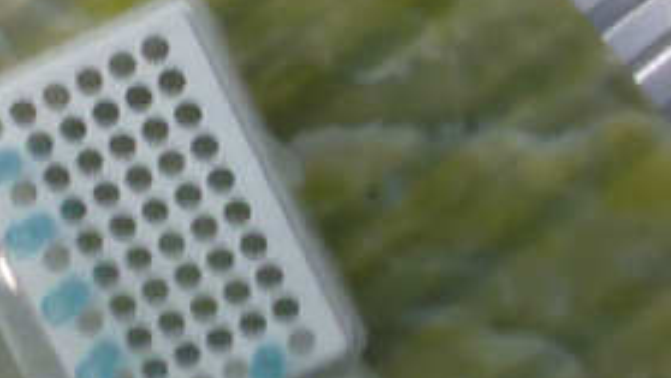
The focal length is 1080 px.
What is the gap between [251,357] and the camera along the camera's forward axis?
31.4 centimetres

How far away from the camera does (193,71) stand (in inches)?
11.90

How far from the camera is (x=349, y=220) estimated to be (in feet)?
1.203

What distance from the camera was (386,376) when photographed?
374 millimetres

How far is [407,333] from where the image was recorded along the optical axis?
372mm

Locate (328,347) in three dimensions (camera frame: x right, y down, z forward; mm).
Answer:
(-2, 45, 314)

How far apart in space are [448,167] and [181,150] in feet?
0.333

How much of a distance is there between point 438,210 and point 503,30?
6.4cm

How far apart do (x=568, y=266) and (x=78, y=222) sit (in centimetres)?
16.5

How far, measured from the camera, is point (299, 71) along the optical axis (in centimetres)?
36.0

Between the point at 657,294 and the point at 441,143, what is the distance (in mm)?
89

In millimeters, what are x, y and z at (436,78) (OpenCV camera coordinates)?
(34, -37, 361)

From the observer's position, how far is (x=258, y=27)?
358 mm

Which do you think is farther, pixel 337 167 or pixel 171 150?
pixel 337 167

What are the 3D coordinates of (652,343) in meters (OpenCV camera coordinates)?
(0.106, 0.051, 0.374)

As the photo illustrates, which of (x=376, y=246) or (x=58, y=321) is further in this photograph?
(x=376, y=246)

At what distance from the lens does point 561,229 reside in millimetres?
369

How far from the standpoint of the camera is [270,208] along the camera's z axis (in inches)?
12.12

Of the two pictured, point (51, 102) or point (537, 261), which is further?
point (537, 261)

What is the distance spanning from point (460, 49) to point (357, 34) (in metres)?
0.035

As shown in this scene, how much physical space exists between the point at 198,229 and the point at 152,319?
0.029 meters
